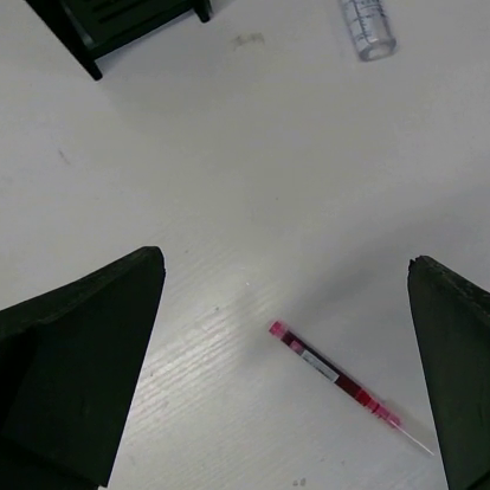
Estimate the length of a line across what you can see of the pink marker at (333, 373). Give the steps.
True size ≈ 14.3 cm
Edges: (272, 324), (432, 452)
Size in the image = √((432 − 272)² + (452 − 324)²) = 205 px
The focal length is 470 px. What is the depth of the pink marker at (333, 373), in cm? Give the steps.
Distance from the camera = focal length × true size / size in the image = 470 × 14.3 / 205 = 32.8 cm
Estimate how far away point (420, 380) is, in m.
0.332
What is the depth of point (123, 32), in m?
0.365
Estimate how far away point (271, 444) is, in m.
0.321
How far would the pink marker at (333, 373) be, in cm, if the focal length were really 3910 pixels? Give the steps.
Distance from the camera = focal length × true size / size in the image = 3910 × 14.3 / 205 = 272.7 cm
